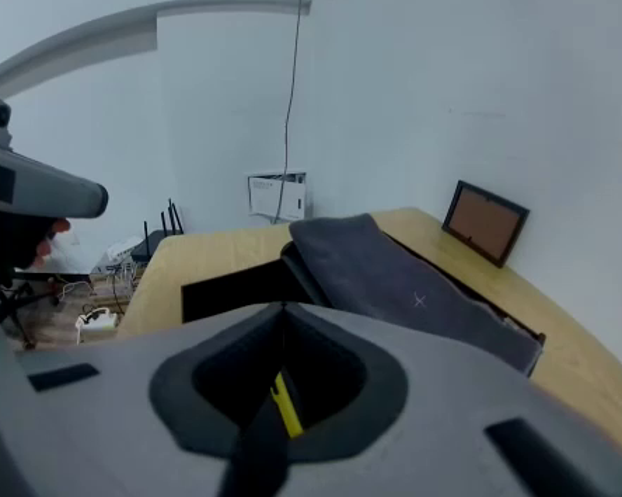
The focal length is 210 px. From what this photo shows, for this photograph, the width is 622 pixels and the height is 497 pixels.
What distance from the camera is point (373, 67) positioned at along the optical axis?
0.488 m

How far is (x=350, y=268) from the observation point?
0.207 meters

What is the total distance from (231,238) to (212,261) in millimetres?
71

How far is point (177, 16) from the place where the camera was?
16.04 inches

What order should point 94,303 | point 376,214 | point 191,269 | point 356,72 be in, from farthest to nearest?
point 94,303, point 356,72, point 376,214, point 191,269

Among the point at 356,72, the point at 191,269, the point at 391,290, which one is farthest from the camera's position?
the point at 356,72

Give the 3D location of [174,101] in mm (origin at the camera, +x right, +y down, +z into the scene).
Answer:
(-558, -586, 616)

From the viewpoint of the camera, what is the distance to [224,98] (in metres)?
0.678

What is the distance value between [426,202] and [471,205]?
0.422ft

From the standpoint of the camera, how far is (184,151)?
2.459 feet

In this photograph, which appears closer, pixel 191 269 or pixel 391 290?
pixel 391 290

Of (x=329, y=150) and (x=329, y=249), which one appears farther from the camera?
(x=329, y=150)

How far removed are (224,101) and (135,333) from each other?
0.873m

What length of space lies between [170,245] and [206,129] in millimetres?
650

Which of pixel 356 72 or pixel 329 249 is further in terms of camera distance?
pixel 356 72

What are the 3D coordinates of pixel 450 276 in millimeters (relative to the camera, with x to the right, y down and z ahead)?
(146, 34, 210)

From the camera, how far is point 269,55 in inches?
24.60

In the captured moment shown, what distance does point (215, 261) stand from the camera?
0.327 meters

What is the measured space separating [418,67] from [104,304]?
1395mm

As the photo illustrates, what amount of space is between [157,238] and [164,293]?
2.735 ft

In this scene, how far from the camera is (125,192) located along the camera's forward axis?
2.703 ft

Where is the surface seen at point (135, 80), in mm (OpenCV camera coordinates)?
(-783, -720, 551)

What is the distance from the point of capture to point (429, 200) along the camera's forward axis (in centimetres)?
47.6
